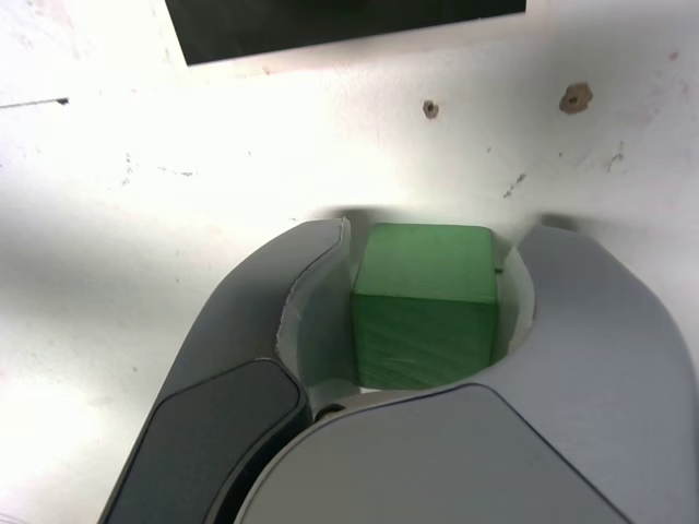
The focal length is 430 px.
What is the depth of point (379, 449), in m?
0.056
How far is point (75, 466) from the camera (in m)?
0.340
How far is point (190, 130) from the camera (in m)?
0.144
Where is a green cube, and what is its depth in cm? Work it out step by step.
Location: (423, 295)
Edge pixels: (352, 306), (496, 306)
Size in the image = 496 − 352 = 144 px
Real size ≈ 3.9 cm
Distance from the camera = focal length × real size ÷ size in the image = 430 × 3.9 ÷ 144 = 11.6 cm
